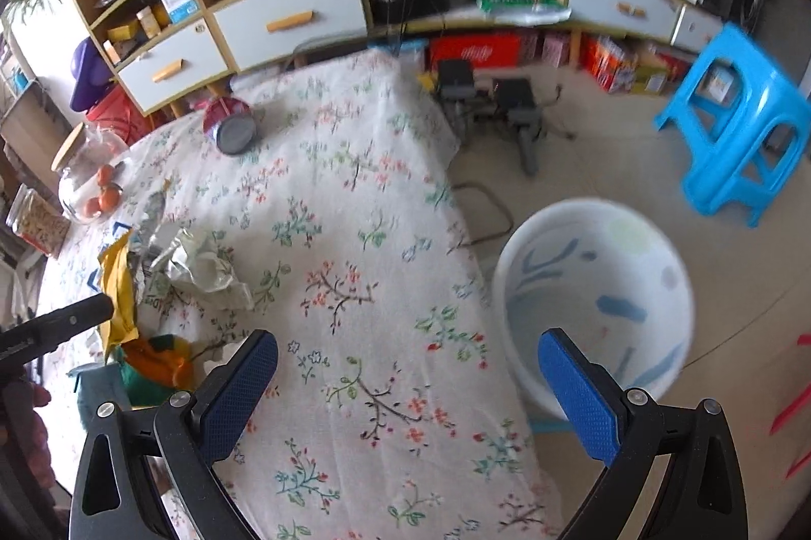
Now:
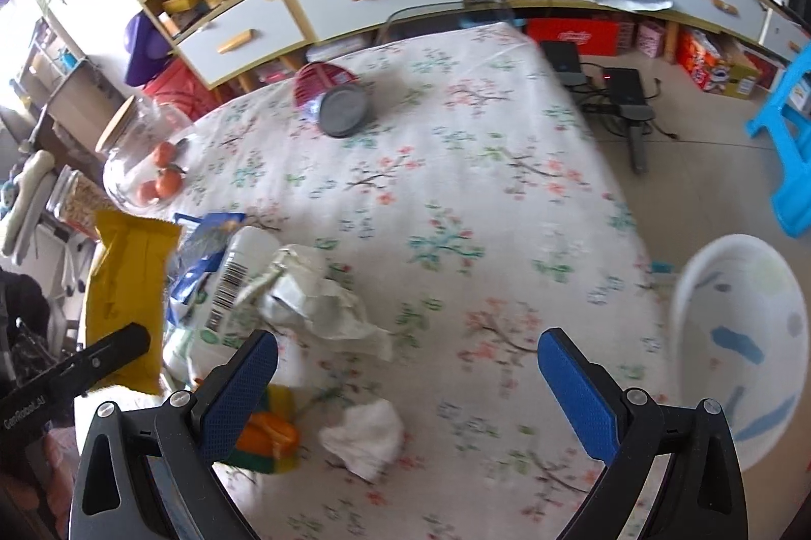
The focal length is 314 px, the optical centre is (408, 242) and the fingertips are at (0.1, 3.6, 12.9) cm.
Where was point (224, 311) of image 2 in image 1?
[147, 279]
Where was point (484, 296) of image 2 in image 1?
[320, 260]
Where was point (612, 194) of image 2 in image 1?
[433, 179]
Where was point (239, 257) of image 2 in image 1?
[157, 241]
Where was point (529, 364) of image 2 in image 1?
[349, 307]
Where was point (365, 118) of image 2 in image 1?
[254, 138]
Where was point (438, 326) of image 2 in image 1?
[287, 284]
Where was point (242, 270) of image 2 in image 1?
[159, 249]
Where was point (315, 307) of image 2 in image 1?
[196, 266]
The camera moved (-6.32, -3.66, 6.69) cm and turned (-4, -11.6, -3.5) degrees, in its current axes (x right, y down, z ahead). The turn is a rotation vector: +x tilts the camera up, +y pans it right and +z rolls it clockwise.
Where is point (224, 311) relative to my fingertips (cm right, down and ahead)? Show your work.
Match in image 1: (147, 279)
Lens distortion: noticeable, but triangulation still works here
Without the rotation = (147, 279) rotated by (4, 11.6, 3.5) degrees = (240, 241)
Shift in y = 241 - 311 = -70 px
Pixels from centre = 241 - 242 = -1 px
Depth = (focal length × move down - pixels from centre × move ahead) / shift = (314 × (-3.66) - (-1) × 6.69) / (-70) = (-1149.24 - (-6.69)) / (-70) = -1142.55 / (-70) = 16.3 cm
Right of the camera ≈ -11.1 cm
Down from the camera ≈ 4.2 cm
Offset = (right, down, depth) - fingertips = (-11.1, 4.2, 16.3) - (0.1, 3.6, 12.9) = (-11.2, 0.6, 3.4) cm
Is that point where the fingertips would close? no
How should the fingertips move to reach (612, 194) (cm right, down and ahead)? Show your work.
Match in image 1: (433, 179)
Lens distortion: too large to triangulate
Depth ≈ 18.0 cm
Right of the camera ≈ 14.0 cm
Down from the camera ≈ -3.3 cm
Offset = (right, down, depth) - fingertips = (14.0, -3.3, 18.0) - (0.1, 3.6, 12.9) = (13.9, -6.9, 5.1) cm
Is that point where the fingertips would close? no
